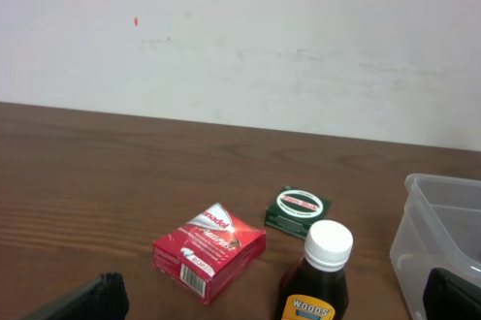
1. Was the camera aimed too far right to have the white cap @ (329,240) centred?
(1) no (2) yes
(1)
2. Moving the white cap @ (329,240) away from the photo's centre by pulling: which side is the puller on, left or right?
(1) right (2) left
(1)
